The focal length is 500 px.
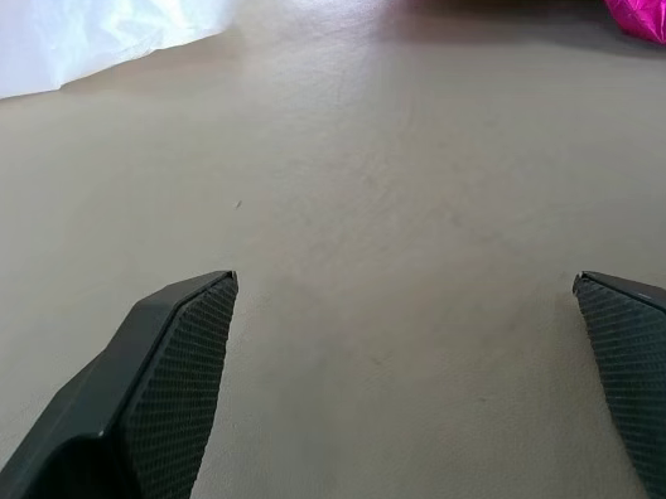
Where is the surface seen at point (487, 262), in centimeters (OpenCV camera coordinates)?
(3.6, 0.3, 11.5)

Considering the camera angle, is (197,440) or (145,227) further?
(145,227)

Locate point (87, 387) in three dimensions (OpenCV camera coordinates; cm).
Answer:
(-3.0, 1.7, 6.1)

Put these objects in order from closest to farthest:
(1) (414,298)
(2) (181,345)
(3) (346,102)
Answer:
1. (2) (181,345)
2. (1) (414,298)
3. (3) (346,102)

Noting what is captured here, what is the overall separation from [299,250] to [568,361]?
0.218 ft

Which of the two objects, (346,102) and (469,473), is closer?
(469,473)

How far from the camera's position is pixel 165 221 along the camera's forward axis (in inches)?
5.53

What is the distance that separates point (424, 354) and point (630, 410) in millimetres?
38

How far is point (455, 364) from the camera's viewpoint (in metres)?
0.099

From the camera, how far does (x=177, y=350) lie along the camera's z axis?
70 mm

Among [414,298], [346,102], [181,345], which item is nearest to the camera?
[181,345]

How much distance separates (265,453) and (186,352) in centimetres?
2.9

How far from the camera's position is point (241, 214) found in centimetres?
13.9

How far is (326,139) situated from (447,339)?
0.265 feet

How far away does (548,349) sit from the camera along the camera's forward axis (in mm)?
98

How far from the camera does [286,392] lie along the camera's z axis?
99mm

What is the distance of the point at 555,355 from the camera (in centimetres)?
9.7

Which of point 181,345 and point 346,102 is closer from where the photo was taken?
point 181,345

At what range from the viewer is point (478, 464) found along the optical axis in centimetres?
8.6

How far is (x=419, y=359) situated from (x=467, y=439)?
18mm

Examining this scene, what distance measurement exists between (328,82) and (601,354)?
137mm

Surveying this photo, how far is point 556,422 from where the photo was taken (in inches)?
3.50

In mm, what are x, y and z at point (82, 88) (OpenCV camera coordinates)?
(-104, -67, 211)
